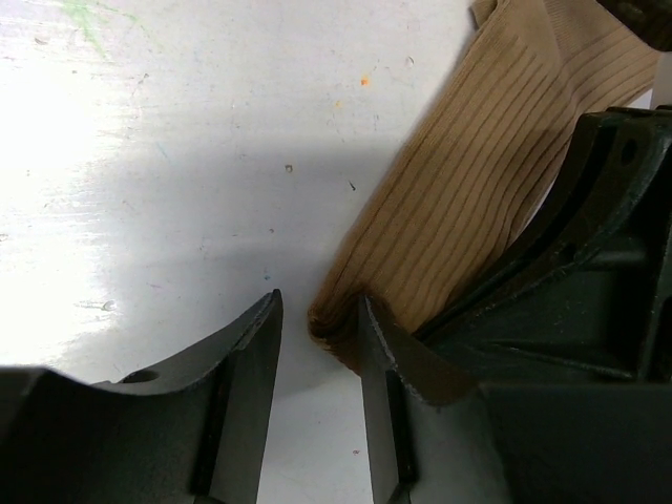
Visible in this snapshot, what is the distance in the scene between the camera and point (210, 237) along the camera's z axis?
0.140 metres

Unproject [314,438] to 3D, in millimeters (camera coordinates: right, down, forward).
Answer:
(-8, 77, 172)

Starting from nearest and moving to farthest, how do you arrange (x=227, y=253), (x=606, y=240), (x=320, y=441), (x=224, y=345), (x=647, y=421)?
(x=647, y=421) → (x=224, y=345) → (x=606, y=240) → (x=227, y=253) → (x=320, y=441)

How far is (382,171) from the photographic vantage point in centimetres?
16.1

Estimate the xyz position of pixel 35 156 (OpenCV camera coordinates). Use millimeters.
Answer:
(-86, -28, 116)

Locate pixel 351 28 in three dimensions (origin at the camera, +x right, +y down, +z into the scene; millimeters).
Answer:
(6, -81, 146)

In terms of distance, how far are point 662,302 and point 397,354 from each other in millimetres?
86

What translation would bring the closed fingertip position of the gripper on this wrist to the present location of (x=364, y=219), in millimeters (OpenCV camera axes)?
(18, -31, 11)

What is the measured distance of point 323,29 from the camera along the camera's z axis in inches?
5.61

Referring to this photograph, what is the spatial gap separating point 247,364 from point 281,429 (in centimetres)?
8.2

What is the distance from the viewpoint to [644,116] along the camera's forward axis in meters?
0.130

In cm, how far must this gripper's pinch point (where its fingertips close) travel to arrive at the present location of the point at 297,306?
1.2

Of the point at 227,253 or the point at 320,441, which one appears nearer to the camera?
the point at 227,253

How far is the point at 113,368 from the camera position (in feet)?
0.443

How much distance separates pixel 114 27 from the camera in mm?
118

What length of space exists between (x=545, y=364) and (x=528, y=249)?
0.041 metres

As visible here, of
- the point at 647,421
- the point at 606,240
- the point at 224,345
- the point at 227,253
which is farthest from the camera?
the point at 227,253

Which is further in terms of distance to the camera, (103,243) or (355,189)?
(355,189)

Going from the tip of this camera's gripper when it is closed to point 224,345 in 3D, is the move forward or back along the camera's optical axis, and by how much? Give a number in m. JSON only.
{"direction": "back", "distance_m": 0.056}

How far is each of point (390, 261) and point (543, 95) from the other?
0.101 m

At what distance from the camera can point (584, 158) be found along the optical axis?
0.137 metres

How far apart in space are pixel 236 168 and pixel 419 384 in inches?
3.86

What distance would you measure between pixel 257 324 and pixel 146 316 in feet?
0.163

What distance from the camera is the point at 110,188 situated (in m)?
0.125

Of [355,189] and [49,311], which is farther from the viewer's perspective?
[355,189]

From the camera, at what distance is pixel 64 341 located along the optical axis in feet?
0.419

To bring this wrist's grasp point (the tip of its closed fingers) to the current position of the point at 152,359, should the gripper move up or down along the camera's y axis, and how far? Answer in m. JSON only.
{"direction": "down", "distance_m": 0.018}
